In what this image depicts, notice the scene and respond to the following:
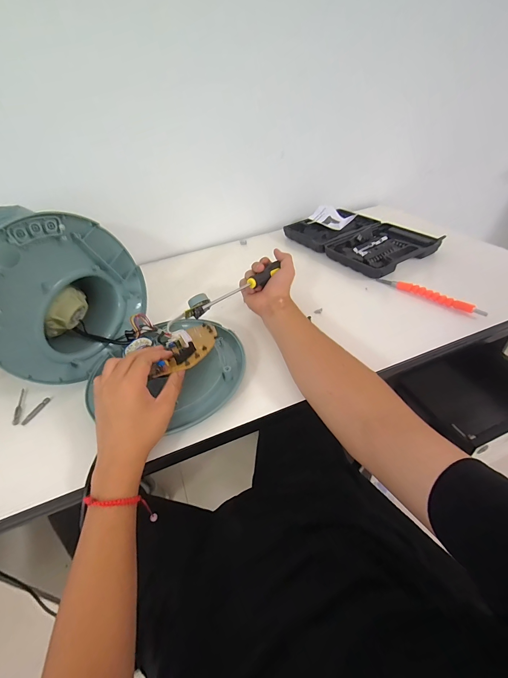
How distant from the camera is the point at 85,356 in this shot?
500 millimetres

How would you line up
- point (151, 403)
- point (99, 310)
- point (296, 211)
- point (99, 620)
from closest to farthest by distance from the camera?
point (99, 620) → point (151, 403) → point (99, 310) → point (296, 211)

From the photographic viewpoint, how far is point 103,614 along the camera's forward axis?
0.259 m

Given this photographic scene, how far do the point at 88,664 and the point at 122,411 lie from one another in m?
0.205

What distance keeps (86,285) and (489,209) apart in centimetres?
116.5

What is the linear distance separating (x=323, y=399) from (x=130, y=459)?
0.769ft

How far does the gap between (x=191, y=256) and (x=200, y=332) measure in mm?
417

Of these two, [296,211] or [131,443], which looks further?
[296,211]

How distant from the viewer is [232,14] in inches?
31.08

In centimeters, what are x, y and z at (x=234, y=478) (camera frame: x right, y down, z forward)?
(-7.3, 51.1, 111.7)

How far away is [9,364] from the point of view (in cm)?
41.0

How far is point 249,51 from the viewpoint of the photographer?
2.748 feet

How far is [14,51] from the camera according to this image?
0.954 meters

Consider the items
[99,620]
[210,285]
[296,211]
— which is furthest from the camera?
[296,211]

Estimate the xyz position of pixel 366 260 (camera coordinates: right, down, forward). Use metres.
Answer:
(0.252, -0.175, 0.681)

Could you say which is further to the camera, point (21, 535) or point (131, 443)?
point (21, 535)

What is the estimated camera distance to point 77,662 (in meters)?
0.237

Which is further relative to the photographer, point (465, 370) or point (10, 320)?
point (465, 370)

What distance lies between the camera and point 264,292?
1.700ft

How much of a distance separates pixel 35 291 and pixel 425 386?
0.891 meters

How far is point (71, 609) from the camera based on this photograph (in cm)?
26.3

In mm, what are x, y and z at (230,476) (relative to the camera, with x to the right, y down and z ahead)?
(-87, 504, 1122)

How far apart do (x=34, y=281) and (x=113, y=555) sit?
1.190 feet
